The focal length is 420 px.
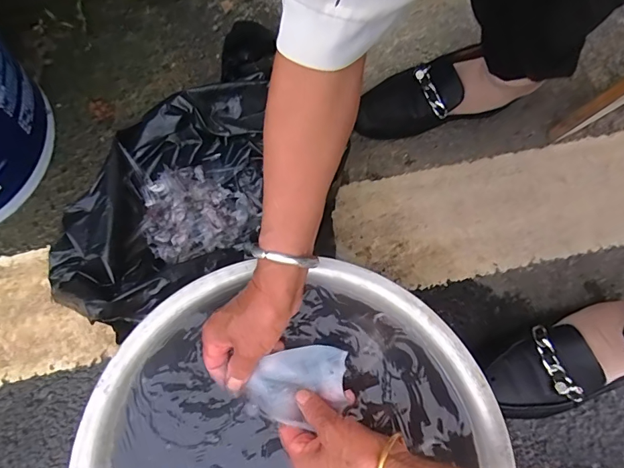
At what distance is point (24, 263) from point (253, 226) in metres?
0.28

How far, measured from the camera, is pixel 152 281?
42.5 centimetres

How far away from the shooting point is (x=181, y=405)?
373mm

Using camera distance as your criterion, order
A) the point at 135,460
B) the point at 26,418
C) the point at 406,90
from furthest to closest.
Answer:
the point at 406,90 > the point at 26,418 > the point at 135,460

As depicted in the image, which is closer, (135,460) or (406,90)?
(135,460)

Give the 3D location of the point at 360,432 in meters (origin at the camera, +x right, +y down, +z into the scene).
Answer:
(0.037, 0.155, 0.334)

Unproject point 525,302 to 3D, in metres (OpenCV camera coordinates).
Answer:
(0.254, 0.082, 0.522)

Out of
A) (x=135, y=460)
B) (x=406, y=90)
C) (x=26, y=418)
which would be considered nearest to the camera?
(x=135, y=460)

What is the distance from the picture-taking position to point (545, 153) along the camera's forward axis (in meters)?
0.59

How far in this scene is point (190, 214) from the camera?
1.632ft

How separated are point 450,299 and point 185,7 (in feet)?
1.80

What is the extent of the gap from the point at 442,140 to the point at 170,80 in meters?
0.38

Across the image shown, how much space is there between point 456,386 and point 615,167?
1.333ft

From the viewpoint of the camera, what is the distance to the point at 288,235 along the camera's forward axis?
0.33 metres

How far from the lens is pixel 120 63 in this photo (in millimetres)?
588

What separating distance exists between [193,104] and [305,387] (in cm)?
32.7

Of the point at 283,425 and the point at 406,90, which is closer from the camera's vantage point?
the point at 283,425

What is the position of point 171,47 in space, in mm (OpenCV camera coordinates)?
(-202, -267, 598)

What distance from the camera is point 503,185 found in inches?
22.39

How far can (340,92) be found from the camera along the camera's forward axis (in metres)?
0.30

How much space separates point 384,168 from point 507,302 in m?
0.22

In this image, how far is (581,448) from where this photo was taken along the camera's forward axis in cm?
48.2
